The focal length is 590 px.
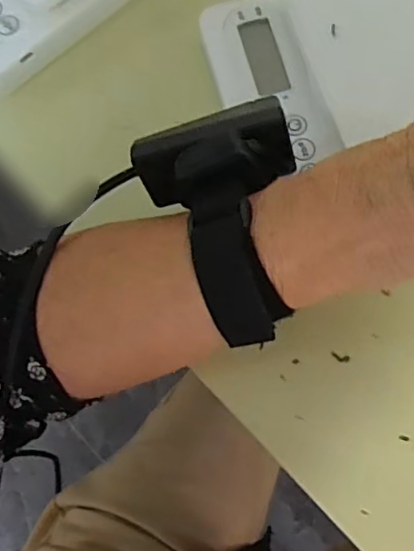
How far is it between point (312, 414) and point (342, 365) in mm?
29

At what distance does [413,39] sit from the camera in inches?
11.94

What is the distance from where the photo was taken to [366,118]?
0.957 feet

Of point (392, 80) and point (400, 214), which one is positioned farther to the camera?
point (392, 80)

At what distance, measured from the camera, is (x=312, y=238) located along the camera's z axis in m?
0.230

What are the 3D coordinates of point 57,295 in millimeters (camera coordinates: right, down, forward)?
(-63, 9, 266)

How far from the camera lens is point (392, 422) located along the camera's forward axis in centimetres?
27.7

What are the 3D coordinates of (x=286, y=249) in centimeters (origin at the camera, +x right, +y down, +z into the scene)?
(3.2, -1.0, 23.2)

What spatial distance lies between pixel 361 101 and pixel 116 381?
0.182 metres

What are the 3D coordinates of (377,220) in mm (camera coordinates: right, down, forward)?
(66, -21, 222)

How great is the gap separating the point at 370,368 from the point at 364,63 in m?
0.156

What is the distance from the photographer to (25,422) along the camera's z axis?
0.285 meters

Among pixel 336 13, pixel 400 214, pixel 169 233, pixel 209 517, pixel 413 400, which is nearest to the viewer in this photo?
pixel 400 214

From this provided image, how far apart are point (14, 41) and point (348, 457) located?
0.285m

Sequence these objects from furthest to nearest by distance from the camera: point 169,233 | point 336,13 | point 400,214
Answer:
point 336,13
point 169,233
point 400,214

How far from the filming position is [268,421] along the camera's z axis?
0.927ft

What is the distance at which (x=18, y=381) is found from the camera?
27.6cm

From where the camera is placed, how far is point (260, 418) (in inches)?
11.16

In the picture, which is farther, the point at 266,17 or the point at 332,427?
the point at 266,17

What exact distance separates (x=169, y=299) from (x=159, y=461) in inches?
12.18

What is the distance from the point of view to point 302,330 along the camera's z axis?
0.295 m

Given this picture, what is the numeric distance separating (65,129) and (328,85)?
0.502 ft

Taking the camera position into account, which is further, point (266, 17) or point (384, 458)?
point (266, 17)
